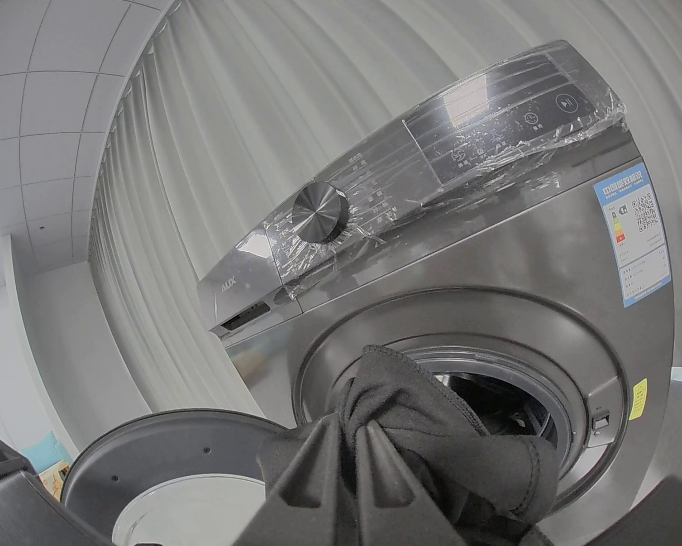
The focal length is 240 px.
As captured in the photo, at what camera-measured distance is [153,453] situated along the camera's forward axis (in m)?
0.19

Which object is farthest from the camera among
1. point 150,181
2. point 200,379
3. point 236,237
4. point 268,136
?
point 200,379

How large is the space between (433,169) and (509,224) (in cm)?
7.5

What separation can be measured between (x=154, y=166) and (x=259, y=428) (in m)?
1.49

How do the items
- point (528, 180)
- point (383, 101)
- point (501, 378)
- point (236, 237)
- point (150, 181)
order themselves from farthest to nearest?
point (150, 181)
point (236, 237)
point (383, 101)
point (501, 378)
point (528, 180)

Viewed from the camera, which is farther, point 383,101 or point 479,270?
point 383,101

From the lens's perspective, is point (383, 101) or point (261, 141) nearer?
point (383, 101)

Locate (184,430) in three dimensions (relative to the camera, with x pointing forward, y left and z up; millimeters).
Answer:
(221, 196, -193)

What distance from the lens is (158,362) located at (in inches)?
65.50

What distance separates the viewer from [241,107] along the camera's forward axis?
30.32 inches

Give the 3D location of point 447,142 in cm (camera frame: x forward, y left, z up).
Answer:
(16.8, -8.5, 10.7)

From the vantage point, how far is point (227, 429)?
251 millimetres

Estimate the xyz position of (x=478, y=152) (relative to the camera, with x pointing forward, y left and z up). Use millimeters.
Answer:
(157, -105, 95)

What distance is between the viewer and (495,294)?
0.18 metres

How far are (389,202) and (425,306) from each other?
10.2 cm

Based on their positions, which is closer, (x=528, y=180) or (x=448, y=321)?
(x=528, y=180)

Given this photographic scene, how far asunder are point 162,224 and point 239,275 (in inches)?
47.89

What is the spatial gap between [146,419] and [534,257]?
456mm

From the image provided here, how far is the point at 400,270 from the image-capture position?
0.21 m

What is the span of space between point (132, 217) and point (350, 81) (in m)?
1.69

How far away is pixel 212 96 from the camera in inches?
32.21

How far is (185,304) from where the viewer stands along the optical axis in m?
1.16

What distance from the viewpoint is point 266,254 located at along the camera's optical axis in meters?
0.28
